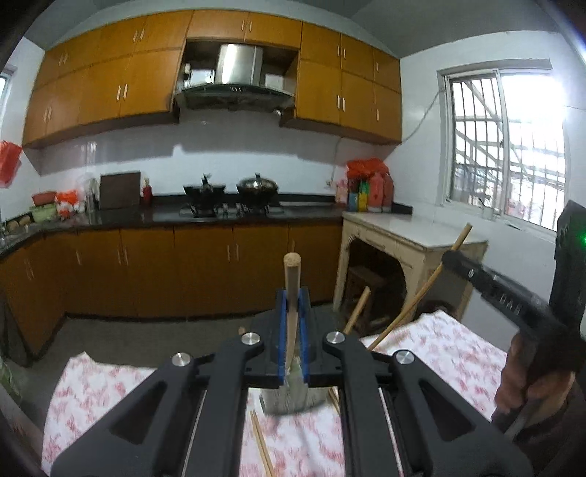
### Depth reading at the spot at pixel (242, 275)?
1.497 metres

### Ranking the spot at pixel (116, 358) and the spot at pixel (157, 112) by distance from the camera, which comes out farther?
The spot at pixel (157, 112)

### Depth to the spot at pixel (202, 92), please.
1.178 metres

